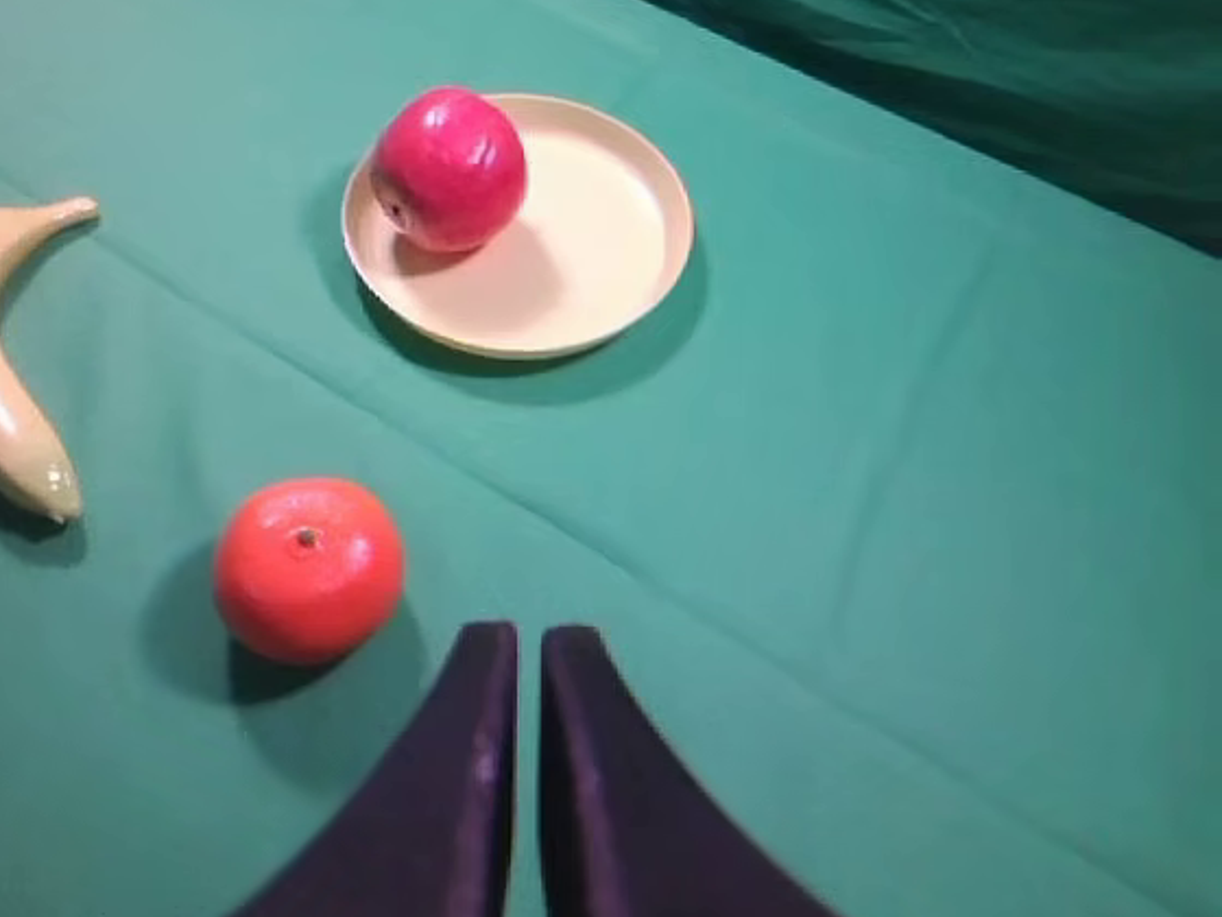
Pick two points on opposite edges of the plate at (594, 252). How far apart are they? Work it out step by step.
True span: about 17.7 cm
Opposite edges: (383, 300), (664, 159)
Span in the image = sqrt((664 - 383)^2 + (300 - 159)^2) = 314 px
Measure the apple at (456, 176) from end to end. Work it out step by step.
True span: about 7.2 cm
Opposite edges: (396, 116), (506, 225)
Span in the image = sqrt((506 - 396)^2 + (225 - 116)^2) = 155 px
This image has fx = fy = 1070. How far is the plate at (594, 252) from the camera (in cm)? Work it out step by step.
Depth = focal length * true span / span in the image = 1070 * 17.7 / 314 = 60.3 cm
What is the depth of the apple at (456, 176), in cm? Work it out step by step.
Depth = focal length * true span / span in the image = 1070 * 7.2 / 155 = 49.7 cm
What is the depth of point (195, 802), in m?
0.414
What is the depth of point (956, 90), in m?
0.664
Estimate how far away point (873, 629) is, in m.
0.469
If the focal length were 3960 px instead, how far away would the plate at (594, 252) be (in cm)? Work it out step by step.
Depth = focal length * true span / span in the image = 3960 * 17.7 / 314 = 223.2 cm
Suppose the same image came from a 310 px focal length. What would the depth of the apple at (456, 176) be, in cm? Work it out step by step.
Depth = focal length * true span / span in the image = 310 * 7.2 / 155 = 14.4 cm
